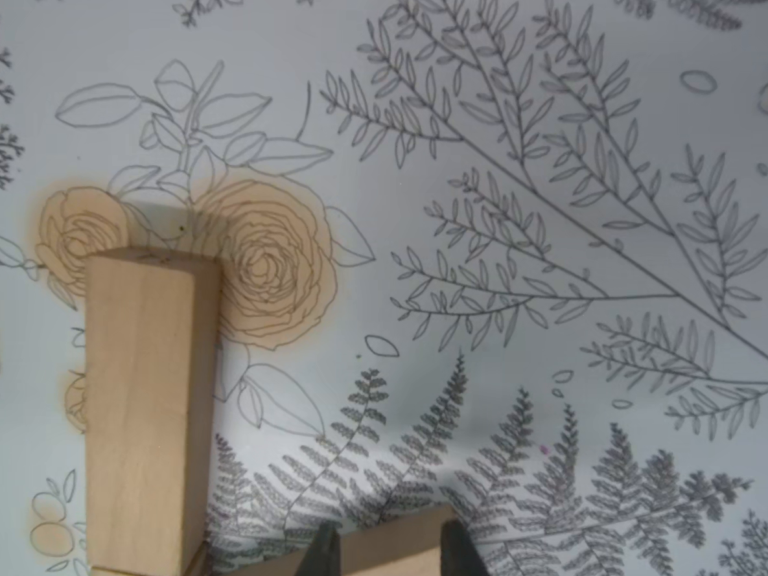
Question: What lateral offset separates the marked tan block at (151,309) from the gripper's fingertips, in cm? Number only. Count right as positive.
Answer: -5.2

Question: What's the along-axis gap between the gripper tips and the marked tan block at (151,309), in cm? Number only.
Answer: 2.1

